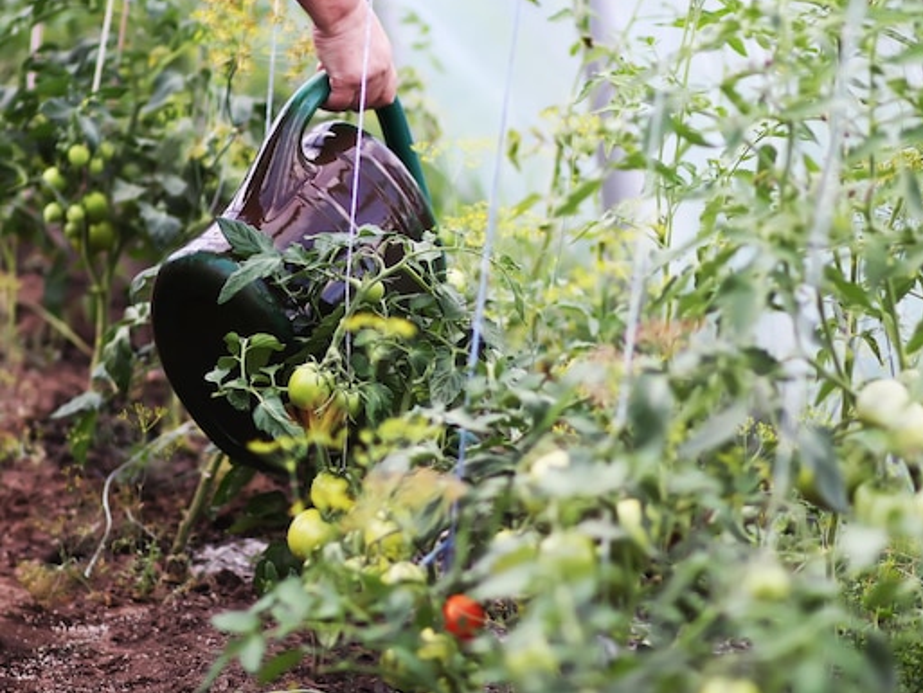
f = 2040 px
Input: Hey, how wide's the watering can at column 288, row 216? Measure in m.
Output: The watering can at column 288, row 216 is approximately 0.20 meters in width.
Input: Give me the depth of the green leaf at column 823, row 467. Measure in m.
Output: In camera coordinates, the green leaf at column 823, row 467 has a depth of 1.63 meters.
Input: please estimate depth for the watering can at column 288, row 216
Measure in m.
Output: In this image, the depth of the watering can at column 288, row 216 is roughly 2.13 meters.
